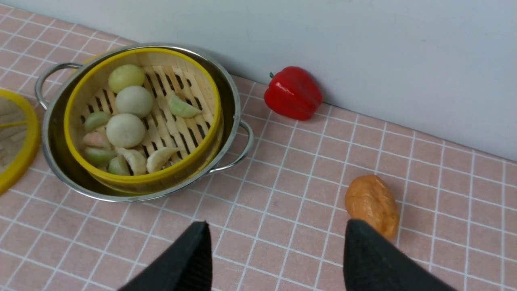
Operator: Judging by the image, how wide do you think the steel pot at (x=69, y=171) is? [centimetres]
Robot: 28.3 centimetres
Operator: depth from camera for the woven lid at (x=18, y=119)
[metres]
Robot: 0.601 metres
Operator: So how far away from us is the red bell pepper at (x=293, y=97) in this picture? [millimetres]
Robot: 577 millimetres
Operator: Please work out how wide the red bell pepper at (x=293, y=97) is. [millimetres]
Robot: 93 millimetres
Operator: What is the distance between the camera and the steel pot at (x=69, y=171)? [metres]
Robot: 0.509 metres
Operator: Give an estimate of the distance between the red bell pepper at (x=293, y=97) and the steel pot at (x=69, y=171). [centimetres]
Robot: 34.1 centimetres
